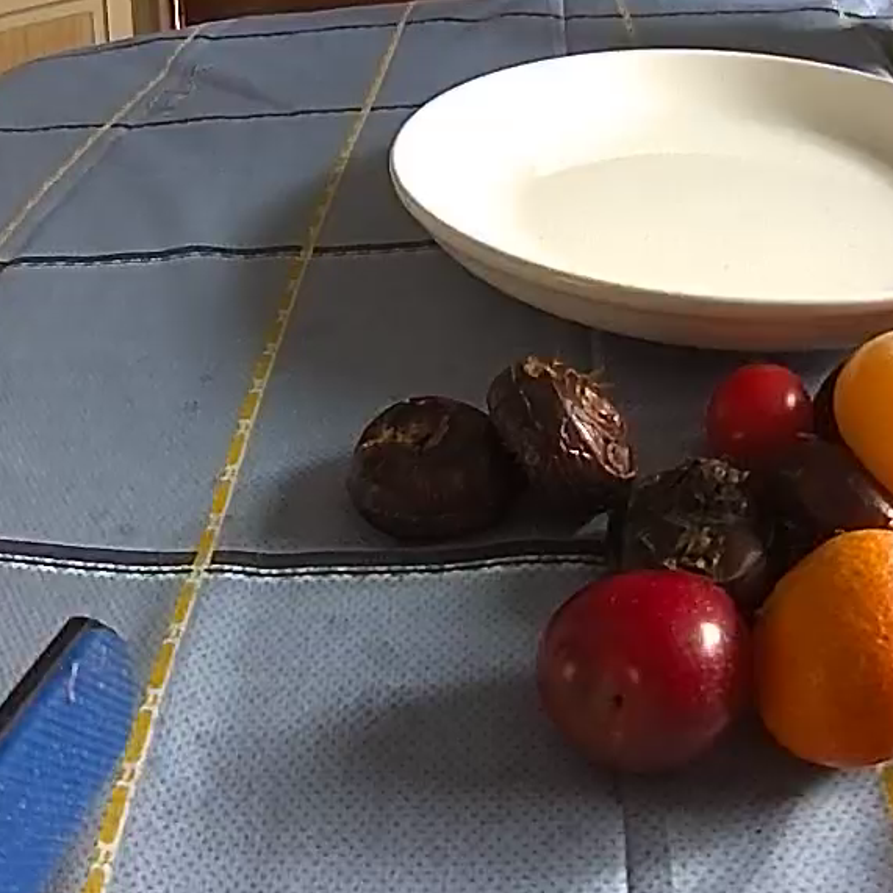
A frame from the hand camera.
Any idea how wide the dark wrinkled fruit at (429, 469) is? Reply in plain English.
Measured across, the dark wrinkled fruit at (429, 469) comes to 1.5 in.
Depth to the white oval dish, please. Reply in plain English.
Judging by eye, the white oval dish is 15.2 in from the camera.
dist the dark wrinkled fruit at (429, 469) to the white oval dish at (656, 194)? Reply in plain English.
Straight-line distance, the dark wrinkled fruit at (429, 469) to the white oval dish at (656, 194): 7.7 in.
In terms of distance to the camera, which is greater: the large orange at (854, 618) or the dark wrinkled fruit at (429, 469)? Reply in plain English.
Checking the large orange at (854, 618) against the dark wrinkled fruit at (429, 469), the farther from the camera turns out to be the dark wrinkled fruit.
